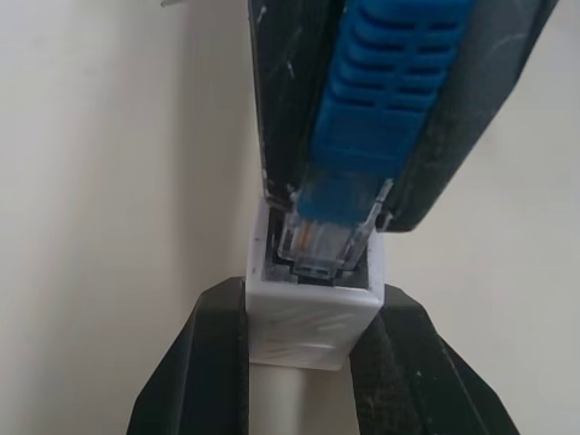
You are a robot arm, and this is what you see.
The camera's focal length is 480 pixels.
how far away is the white coupler at (313, 312) from the camera in this shot
Answer:
3.0 in.
I'm trying to tell which is farther from the camera, point (65, 281) or point (183, 332).
Answer:
Point (65, 281).
Distance of point (60, 157) from the lens?
Answer:
4.4 in.
Would point (197, 310) be more than 7.1 in from the camera in this shot? (Y/N)
Answer:
N.
